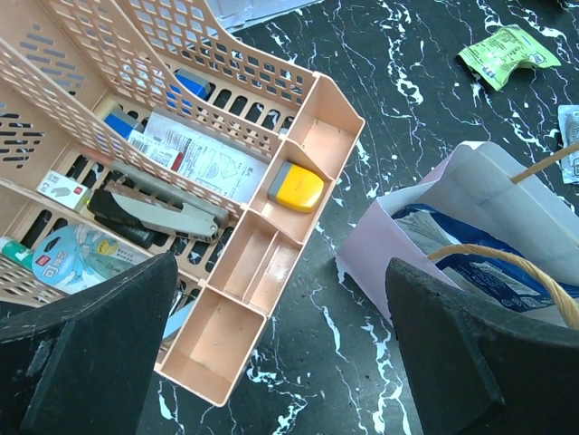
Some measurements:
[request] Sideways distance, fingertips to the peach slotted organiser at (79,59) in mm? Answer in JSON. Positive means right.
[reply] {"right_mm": -228}
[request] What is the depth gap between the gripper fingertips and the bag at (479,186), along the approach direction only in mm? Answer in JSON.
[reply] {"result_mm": 99}
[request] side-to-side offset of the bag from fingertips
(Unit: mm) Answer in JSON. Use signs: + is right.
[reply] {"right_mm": 141}
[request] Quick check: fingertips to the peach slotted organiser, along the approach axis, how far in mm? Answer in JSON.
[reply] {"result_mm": 306}
